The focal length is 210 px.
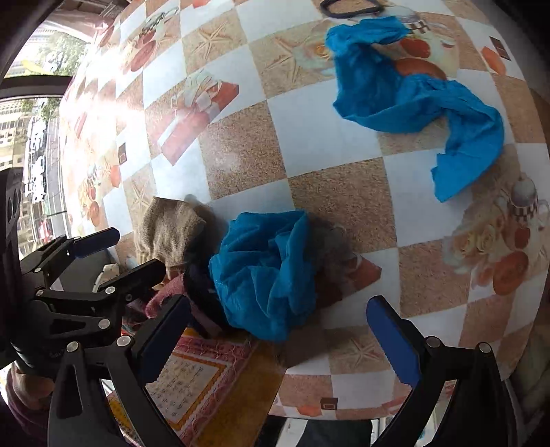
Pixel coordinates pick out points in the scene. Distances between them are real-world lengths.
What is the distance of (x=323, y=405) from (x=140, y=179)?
32.9cm

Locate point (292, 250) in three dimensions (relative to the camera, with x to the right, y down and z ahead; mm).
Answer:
(8, 8, 110)

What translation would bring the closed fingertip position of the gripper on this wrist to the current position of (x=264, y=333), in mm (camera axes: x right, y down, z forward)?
(-9, 25, -6)

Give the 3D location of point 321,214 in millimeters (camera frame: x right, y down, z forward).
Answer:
(30, -14, 140)

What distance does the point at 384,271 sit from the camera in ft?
0.446

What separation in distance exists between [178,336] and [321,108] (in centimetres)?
16.1

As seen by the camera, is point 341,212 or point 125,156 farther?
point 125,156

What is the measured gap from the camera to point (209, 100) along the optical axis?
0.143m

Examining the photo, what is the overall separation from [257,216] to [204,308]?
7.4cm

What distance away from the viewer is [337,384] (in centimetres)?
17.4

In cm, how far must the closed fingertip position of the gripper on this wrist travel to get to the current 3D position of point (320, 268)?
3.9

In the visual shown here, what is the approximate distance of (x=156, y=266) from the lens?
0.420ft

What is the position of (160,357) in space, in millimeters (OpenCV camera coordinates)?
(-50, 53, 70)

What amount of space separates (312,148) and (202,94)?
4.24 inches

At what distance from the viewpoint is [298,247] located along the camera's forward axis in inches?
4.46

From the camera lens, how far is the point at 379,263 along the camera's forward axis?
0.136 metres

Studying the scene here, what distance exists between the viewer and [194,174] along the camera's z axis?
164 millimetres

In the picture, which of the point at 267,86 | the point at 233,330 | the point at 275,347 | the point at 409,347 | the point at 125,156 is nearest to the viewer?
the point at 409,347

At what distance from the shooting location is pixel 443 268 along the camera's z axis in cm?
12.0

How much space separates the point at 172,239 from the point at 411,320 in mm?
203

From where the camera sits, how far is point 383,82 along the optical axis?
0.090 m

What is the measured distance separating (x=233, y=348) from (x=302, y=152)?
0.143 m

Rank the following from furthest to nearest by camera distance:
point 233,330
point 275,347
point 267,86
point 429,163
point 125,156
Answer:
point 125,156, point 275,347, point 233,330, point 267,86, point 429,163

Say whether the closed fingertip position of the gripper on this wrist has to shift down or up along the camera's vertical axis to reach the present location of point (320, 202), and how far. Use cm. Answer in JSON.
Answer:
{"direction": "up", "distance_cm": 5.9}

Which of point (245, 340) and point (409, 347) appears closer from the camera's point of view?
point (409, 347)

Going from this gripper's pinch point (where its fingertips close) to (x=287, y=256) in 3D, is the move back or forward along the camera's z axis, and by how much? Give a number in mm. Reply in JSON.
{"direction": "back", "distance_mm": 19}

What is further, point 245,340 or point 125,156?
point 125,156
